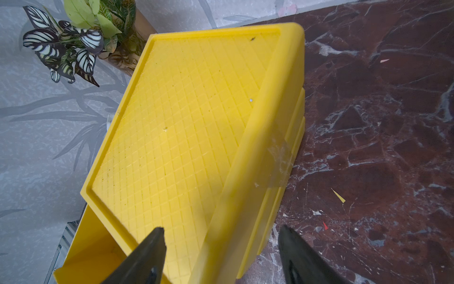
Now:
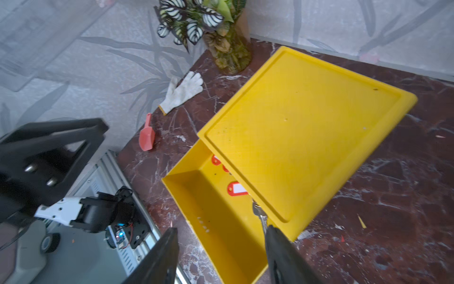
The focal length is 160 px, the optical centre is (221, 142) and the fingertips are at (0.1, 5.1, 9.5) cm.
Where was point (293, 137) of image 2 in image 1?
[176, 150]
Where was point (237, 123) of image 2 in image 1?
[119, 157]
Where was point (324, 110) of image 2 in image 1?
[203, 95]
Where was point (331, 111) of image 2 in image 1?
[211, 93]
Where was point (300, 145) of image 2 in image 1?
[185, 159]
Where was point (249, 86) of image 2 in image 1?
[125, 100]
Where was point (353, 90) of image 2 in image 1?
[229, 53]
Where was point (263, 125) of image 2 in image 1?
[144, 147]
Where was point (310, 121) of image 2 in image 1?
[191, 119]
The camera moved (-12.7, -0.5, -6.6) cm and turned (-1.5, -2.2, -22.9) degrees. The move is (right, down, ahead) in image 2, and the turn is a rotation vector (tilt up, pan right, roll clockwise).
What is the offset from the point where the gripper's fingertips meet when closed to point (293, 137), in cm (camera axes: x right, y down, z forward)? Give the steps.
Match in image 1: (176, 150)
Lens distortion: small
With the camera's turn undone = (176, 150) rotated by (1.5, 2.2, 22.9) degrees = (184, 129)
Disparity in x = 184 - 293 = -109 px
Pixels from centre = 184 - 221 = -37 px
Depth = (focal length * move right - pixels from centre * move ahead) / disparity = (160 * (-12.7) - (-37) * (-6.6)) / (-109) = (-2032 - 244.2) / (-109) = -2276.2 / (-109) = 20.9 cm
Right of the camera = (x - centre x) * depth / focal length = (293 - 221) * 20.9 / 160 = 9.4 cm
Down from the camera = (y - centre y) * depth / focal length = (137 - 142) * 20.9 / 160 = -0.7 cm
From the fingertips = (right, down, depth) - fingertips = (9.4, -0.7, 20.9) - (0.1, 5.1, 9.5) = (9.3, -5.8, 11.4) cm
Between the fingers? no
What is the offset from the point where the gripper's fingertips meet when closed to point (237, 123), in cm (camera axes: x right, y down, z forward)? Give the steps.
Match in image 1: (119, 157)
Lens distortion: small
With the camera's turn undone = (119, 157) rotated by (1.5, 2.2, 22.9) degrees = (130, 114)
Disparity in x = 130 - 237 = -107 px
Pixels from centre = 130 - 221 = -91 px
Depth = (focal length * move right - pixels from centre * move ahead) / disparity = (160 * (-12.7) - (-91) * (-6.6)) / (-107) = (-2032 - 600.6) / (-107) = -2632.6 / (-107) = 24.6 cm
Right of the camera = (x - centre x) * depth / focal length = (237 - 221) * 24.6 / 160 = 2.5 cm
Down from the camera = (y - centre y) * depth / focal length = (123 - 142) * 24.6 / 160 = -2.9 cm
From the fingertips = (right, down, depth) - fingertips = (2.5, -2.9, 24.6) - (0.1, 5.1, 9.5) = (2.4, -8.0, 15.1) cm
Between the fingers? no
